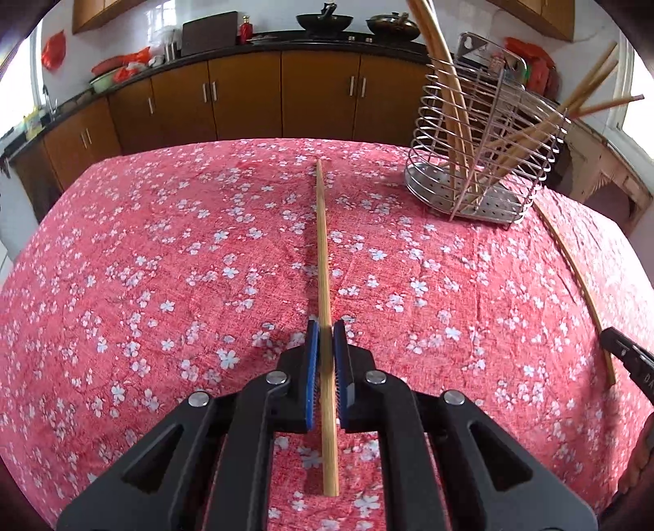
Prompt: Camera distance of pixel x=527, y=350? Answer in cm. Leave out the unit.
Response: 12.5

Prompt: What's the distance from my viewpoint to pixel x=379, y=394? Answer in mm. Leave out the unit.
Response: 71

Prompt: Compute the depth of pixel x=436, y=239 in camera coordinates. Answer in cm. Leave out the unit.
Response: 18.6

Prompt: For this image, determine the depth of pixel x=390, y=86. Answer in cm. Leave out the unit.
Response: 101.2

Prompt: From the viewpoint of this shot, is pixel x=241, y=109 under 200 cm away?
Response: yep

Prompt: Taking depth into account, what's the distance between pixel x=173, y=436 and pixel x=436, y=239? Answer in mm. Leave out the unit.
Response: 201

